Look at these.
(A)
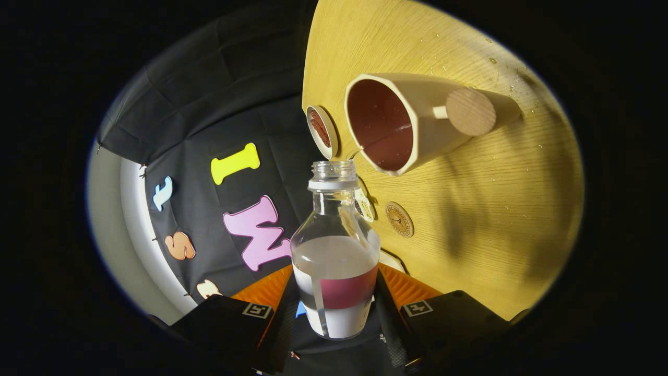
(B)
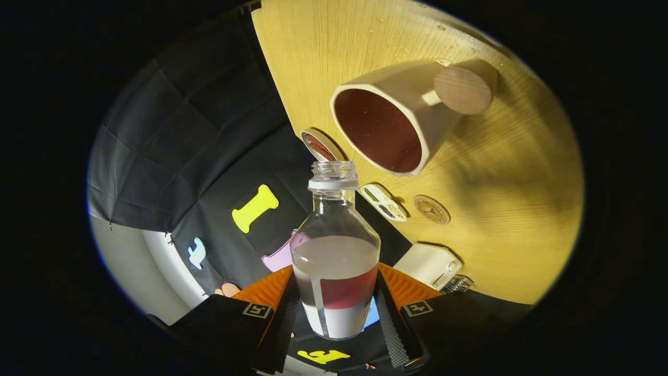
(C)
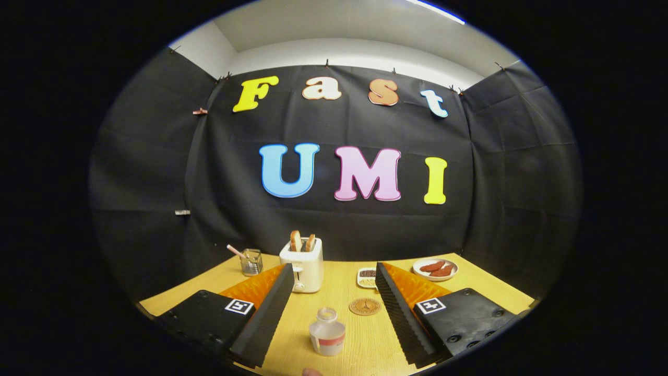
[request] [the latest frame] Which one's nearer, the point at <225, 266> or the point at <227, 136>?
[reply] point at <225, 266>
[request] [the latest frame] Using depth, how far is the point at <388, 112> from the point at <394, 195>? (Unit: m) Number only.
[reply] 0.561
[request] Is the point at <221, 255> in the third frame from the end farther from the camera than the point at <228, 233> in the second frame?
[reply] no
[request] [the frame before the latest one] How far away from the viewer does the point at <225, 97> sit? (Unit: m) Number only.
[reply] 0.589
